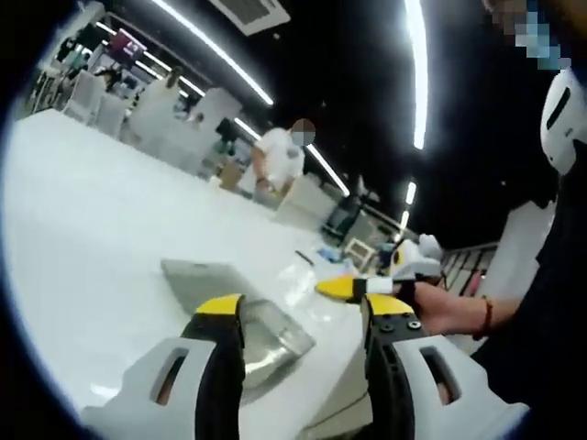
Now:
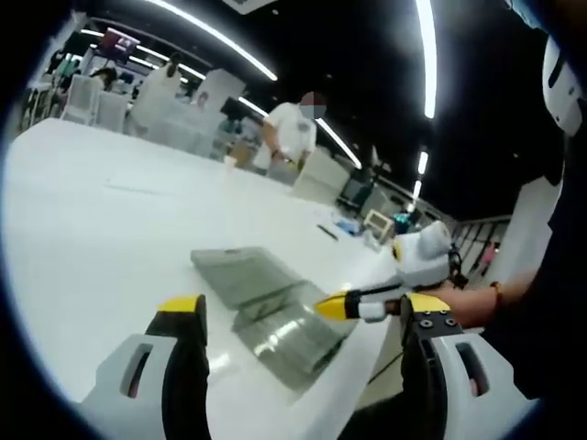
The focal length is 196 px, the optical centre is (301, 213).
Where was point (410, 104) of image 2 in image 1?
[400, 136]
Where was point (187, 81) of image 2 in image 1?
[187, 95]
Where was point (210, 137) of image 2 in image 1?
[201, 155]
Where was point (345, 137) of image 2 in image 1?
[335, 166]
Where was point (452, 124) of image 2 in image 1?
[441, 154]
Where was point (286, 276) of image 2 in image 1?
[249, 293]
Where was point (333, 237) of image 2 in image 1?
[309, 263]
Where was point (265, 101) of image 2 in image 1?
[260, 124]
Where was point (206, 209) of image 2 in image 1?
[185, 225]
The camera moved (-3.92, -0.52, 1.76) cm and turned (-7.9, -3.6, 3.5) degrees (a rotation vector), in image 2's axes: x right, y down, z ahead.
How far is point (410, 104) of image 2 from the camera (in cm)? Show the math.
Same point in image 1: (400, 136)
Lens distortion: too large to triangulate
Depth ≈ 268.4 cm
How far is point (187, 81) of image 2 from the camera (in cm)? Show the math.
Same point in image 1: (187, 95)
Lens distortion: too large to triangulate
Depth ≈ 342.5 cm
